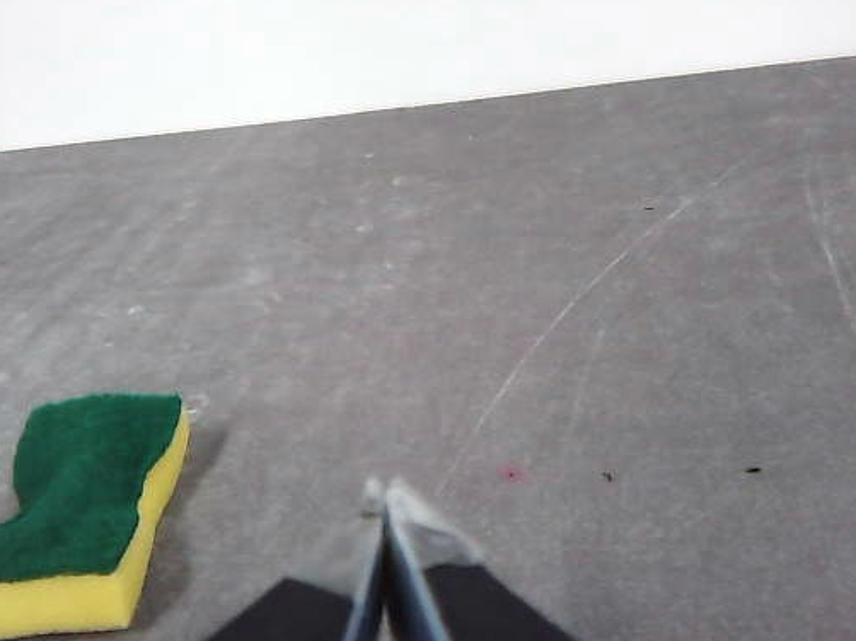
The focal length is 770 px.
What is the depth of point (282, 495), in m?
0.315
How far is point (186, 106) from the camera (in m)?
0.778
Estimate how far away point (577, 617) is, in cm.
24.8
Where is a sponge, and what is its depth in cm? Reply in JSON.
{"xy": [60, 568], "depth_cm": 24.6}
